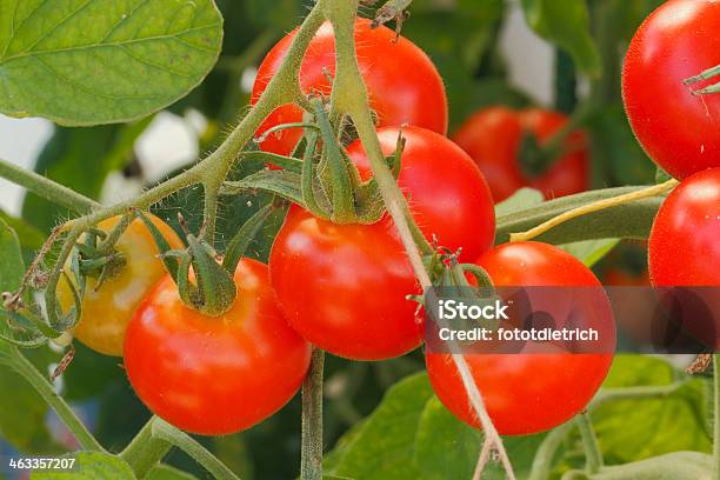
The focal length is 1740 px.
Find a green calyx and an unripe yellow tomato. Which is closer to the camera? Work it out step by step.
Green calyx: at (321, 175), depth ≈ 50.2 cm
Unripe yellow tomato: at (119, 286), depth ≈ 58.9 cm
Comparison: 50.2 < 58.9
Closer: green calyx
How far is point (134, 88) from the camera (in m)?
0.542
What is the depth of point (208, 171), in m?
0.520
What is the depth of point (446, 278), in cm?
47.9
